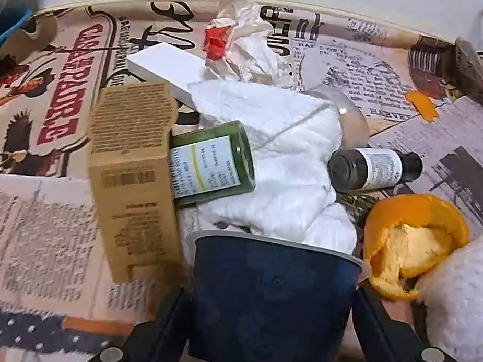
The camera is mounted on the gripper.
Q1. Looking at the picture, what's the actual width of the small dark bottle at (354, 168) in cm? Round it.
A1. 3

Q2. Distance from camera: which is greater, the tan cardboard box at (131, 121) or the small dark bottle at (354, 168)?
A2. small dark bottle

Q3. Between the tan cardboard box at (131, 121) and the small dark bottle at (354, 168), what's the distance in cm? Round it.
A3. 13

